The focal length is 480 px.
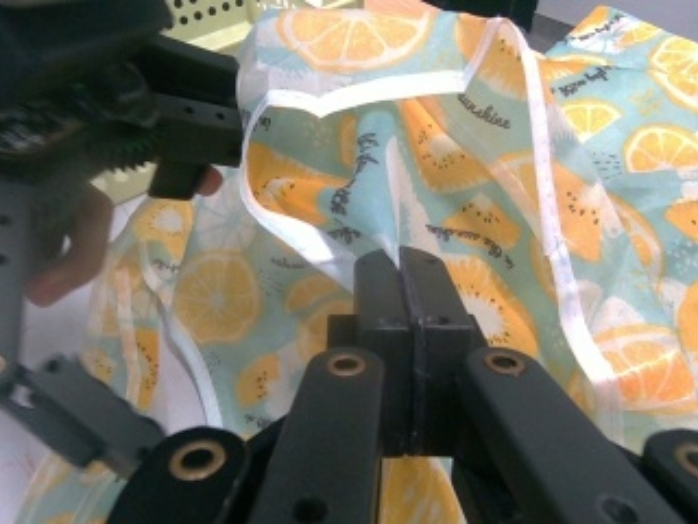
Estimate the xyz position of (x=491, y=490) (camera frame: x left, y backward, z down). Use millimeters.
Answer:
(-21, -70, 34)

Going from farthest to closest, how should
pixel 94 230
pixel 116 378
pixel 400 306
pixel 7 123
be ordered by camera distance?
pixel 116 378
pixel 94 230
pixel 7 123
pixel 400 306

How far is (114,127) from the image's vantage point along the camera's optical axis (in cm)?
14.1

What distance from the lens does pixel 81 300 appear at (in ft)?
0.904

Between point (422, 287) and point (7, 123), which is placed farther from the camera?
point (7, 123)

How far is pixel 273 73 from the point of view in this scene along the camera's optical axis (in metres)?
0.148

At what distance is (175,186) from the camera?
0.181 m

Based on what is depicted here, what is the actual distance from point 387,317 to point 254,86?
0.096 meters

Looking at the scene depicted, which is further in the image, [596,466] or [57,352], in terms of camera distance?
[57,352]

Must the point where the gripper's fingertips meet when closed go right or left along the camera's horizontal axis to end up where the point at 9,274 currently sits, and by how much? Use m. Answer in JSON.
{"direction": "left", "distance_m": 0.089}

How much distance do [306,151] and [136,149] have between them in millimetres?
54

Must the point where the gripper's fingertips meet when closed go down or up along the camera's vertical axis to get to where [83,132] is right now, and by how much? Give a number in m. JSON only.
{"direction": "up", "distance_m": 0.043}

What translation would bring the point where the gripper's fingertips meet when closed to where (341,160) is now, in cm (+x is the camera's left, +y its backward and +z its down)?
(1.2, -3.7, -3.8)

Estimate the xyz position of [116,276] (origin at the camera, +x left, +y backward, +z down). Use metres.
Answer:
(0.128, -0.262, 0.008)

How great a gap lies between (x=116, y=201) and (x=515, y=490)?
325 millimetres

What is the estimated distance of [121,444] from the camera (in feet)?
0.355

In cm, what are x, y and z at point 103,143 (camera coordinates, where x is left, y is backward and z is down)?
(7.4, -14.3, -3.6)

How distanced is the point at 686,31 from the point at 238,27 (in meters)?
1.439

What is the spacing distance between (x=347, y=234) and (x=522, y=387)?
0.079 metres

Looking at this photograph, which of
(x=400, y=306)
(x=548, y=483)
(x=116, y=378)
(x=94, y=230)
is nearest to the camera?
(x=548, y=483)

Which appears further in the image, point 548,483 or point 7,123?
point 7,123

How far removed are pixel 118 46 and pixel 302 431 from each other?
0.398 feet

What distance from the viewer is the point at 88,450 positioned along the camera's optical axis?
0.110m

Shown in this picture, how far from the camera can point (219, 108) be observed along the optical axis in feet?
0.539

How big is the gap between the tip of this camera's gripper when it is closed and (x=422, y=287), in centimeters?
1.7

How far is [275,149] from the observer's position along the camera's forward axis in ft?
0.504

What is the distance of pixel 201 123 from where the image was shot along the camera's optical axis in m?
0.156
